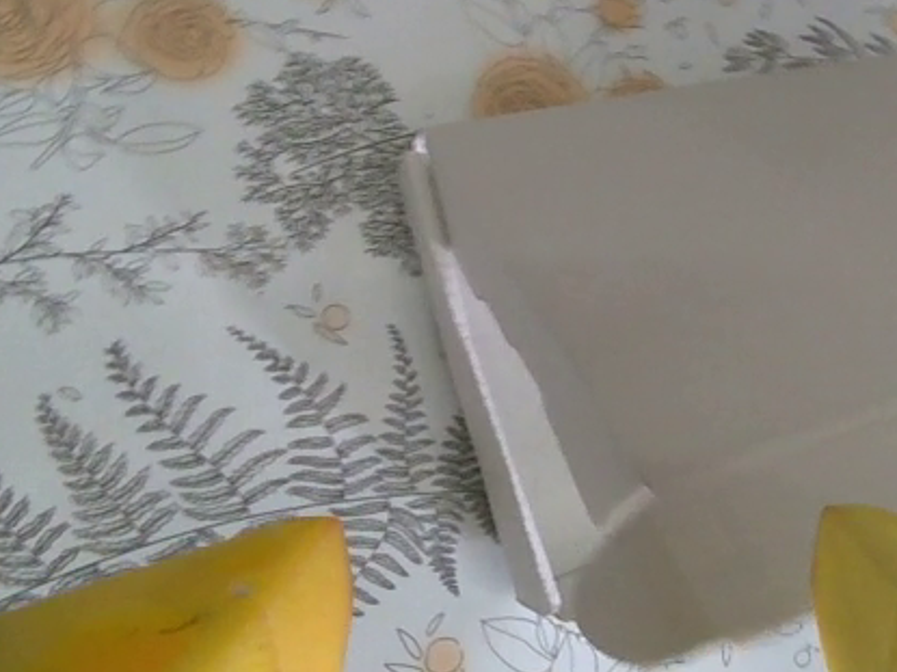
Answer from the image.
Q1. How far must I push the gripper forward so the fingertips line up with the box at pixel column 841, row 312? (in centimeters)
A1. ~8.6 centimeters

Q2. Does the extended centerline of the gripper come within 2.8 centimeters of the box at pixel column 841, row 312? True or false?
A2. false

